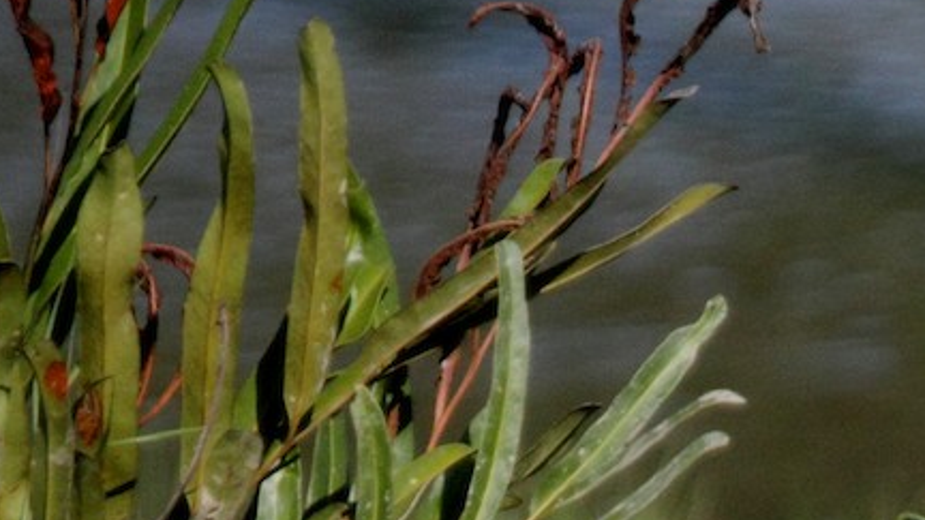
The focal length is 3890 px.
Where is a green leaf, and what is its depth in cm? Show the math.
Location: (320, 223)
Endpoints: (298, 429), (324, 28)
Size in the image = √((324 - 298)² + (429 - 28)²) = 402 px
Physical size ≈ 29.5 cm
Distance = focal length × physical size / size in the image = 3890 × 29.5 / 402 = 285.5 cm
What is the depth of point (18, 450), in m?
2.810
